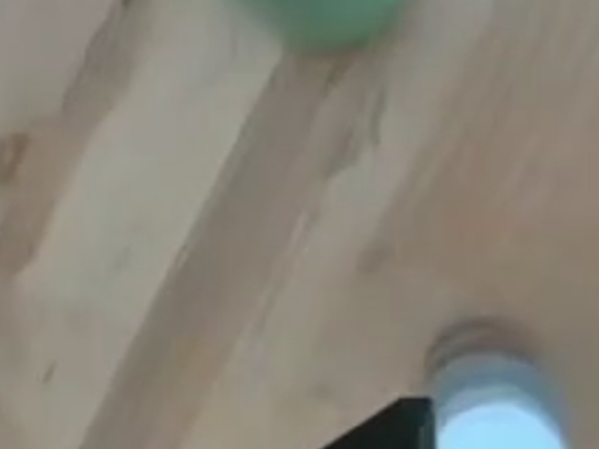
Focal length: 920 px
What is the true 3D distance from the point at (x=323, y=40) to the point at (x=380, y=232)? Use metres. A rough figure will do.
They're about 0.06 m apart.
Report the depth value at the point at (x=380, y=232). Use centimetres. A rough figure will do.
It's roughly 27 cm from the lens.
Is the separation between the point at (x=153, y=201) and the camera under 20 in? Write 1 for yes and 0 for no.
1
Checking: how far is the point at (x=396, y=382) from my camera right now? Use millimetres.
Around 276 mm.
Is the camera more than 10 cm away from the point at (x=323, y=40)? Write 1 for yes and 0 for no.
1
